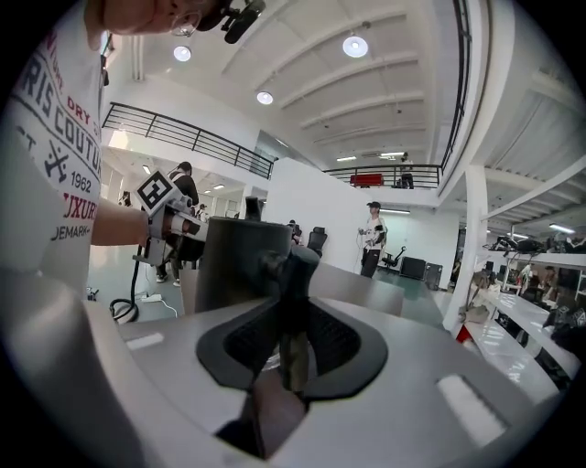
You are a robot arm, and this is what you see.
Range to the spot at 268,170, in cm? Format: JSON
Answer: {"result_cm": 534.7}
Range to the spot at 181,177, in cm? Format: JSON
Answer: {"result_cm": 128.0}
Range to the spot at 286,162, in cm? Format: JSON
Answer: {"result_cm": 463.0}
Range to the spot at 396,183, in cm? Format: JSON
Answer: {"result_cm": 398.4}
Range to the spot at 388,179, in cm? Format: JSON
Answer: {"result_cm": 424.5}
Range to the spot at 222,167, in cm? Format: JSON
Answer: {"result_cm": 392.9}
